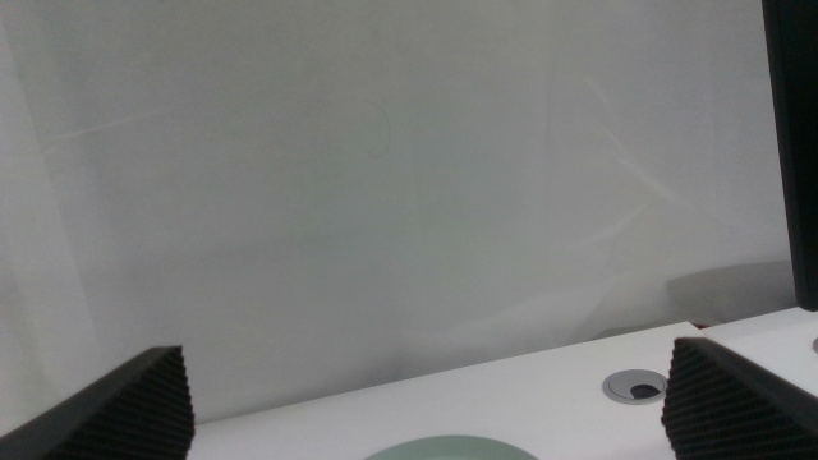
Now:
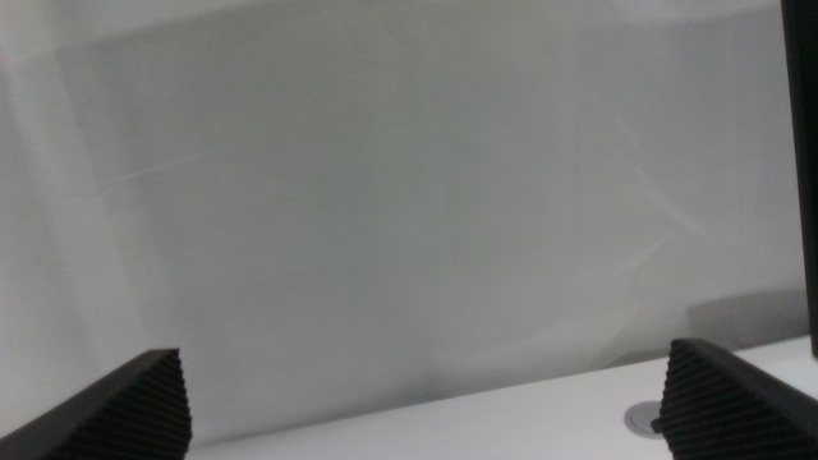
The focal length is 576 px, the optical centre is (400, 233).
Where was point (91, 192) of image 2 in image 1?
[32, 150]
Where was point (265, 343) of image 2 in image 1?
[221, 317]
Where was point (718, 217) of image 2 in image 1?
[695, 184]
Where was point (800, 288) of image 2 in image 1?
[782, 260]
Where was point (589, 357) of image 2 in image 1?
[567, 333]
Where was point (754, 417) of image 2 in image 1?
on the gripper
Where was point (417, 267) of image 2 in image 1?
[384, 235]
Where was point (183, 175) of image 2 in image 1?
[131, 133]
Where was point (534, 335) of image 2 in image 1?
[509, 309]
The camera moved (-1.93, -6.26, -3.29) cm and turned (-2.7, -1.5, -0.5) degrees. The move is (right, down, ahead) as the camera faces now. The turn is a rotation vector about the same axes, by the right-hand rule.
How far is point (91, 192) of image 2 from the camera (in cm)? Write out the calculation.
Same point in image 1: (32, 150)
Lens distortion: small
With the camera's turn undone = (32, 150) rotated by (2.7, 1.5, 0.5) degrees = (51, 121)
Disparity in y = 121 − 192 = -71 px
Pixels from centre = 121 − 233 = -112 px
Depth = (focal length × move down − pixels from centre × move ahead) / disparity = (576 × (-6.26) − (-112) × (-3.29)) / (-71) = (-3605.76 − 368.48) / (-71) = -3974.24 / (-71) = 56.0 cm
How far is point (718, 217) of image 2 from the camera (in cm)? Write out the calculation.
Same point in image 1: (695, 184)
Lens distortion: small
With the camera's turn undone = (695, 184) rotated by (2.7, 1.5, 0.5) degrees = (716, 158)
Disparity in y = 158 − 217 = -59 px
Pixels from centre = 158 − 233 = -75 px
Depth = (focal length × move down − pixels from centre × move ahead) / disparity = (576 × (-6.26) − (-75) × (-3.29)) / (-59) = (-3605.76 − 246.75) / (-59) = -3852.51 / (-59) = 65.3 cm
